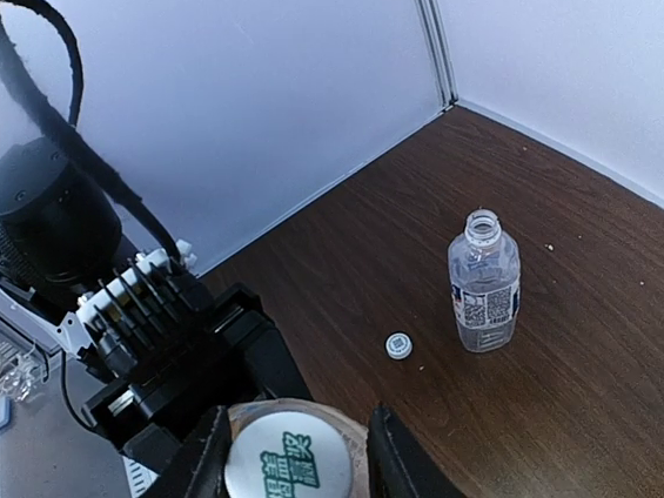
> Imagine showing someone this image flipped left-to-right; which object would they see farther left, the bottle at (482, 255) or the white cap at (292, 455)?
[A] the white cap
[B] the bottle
[B] the bottle
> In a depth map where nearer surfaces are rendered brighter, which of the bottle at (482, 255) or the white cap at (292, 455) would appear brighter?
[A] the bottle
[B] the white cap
[B] the white cap
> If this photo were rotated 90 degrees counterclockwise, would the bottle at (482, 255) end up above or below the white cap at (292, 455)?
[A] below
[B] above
[B] above
